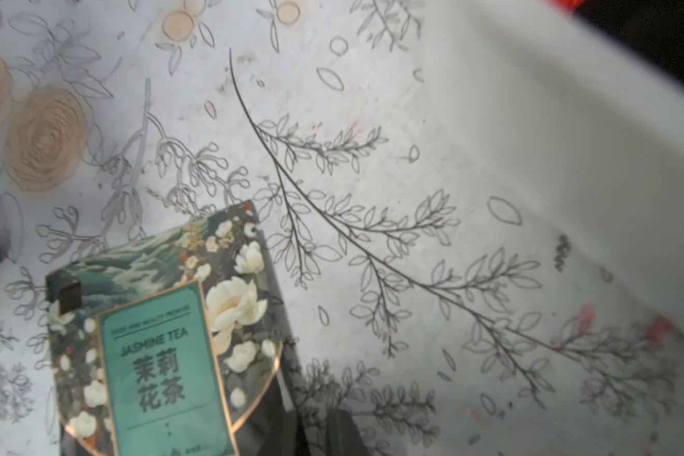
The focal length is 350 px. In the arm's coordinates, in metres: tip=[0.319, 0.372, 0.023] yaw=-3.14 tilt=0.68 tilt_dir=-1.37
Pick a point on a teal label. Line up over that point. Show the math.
Teal label: at (172, 434)
Where the gripper would land: (316, 421)
Gap right in the picture ≈ -0.044 m
Gap up in the picture ≈ -0.004 m
Picture right, in the arm's axes = (cos(yaw), sin(yaw)) = (cos(-3.14), sin(-3.14)) = (-1.000, -0.002)
Picture up, in the arm's axes = (-sin(yaw), cos(yaw)) = (0.002, -1.000)
Move = gap right * picture right + gap up * picture up = -0.044 * (-1.000, -0.002) + (-0.004) * (0.002, -1.000) = (0.044, 0.004) m
New position = tip + move = (0.319, 0.372) + (0.044, 0.004) = (0.363, 0.376) m
Length of the move = sqrt(0.044^2 + 0.004^2) = 0.044 m
Lined up before the move (within 0.02 m)? 0.044 >= 0.02, so no
